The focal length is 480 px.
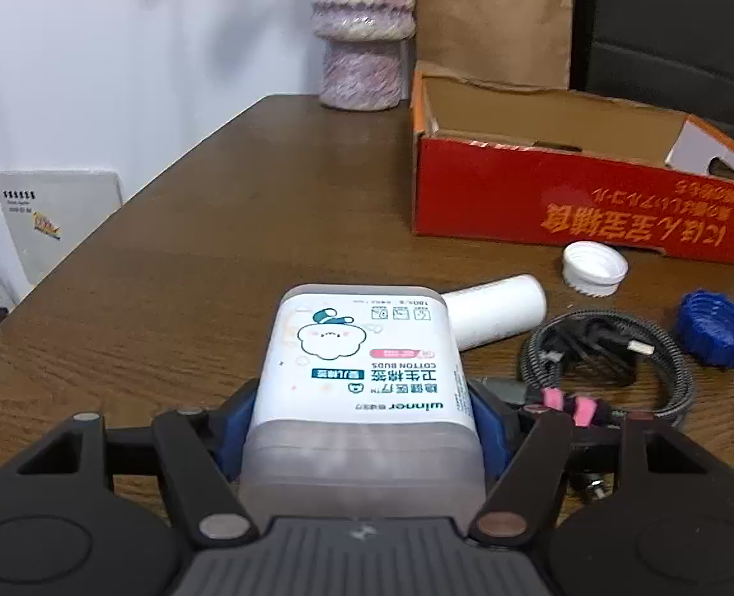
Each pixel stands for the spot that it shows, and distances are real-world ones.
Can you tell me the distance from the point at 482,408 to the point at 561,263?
200 mm

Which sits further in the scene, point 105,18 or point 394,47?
point 105,18

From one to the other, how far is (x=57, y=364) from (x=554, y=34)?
0.609 m

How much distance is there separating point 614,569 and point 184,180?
1.365 feet

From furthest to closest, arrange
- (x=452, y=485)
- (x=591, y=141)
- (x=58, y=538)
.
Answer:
(x=591, y=141) > (x=452, y=485) > (x=58, y=538)

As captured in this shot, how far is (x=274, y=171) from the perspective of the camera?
1.312 ft

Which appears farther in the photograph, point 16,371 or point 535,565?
point 16,371

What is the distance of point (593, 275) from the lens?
255 mm

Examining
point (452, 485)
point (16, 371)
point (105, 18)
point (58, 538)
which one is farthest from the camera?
point (105, 18)

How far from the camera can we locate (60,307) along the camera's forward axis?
0.242 meters

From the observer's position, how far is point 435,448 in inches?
4.21

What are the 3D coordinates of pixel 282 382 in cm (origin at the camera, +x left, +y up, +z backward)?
(2.2, -2.2, -12.1)

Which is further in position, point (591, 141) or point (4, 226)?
point (4, 226)

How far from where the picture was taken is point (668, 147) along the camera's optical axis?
45.0cm

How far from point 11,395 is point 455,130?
45.9 cm

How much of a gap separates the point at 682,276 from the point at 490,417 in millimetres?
255

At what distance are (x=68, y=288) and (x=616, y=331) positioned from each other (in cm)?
31.4

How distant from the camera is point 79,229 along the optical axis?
88.6 cm

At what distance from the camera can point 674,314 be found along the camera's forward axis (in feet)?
0.817

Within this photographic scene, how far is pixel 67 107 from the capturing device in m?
0.729

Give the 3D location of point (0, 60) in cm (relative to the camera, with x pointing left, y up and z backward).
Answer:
(77.0, 48.3, -67.8)

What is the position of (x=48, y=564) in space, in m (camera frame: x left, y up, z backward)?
(0.041, -0.035, -0.044)

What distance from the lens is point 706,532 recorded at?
49 millimetres
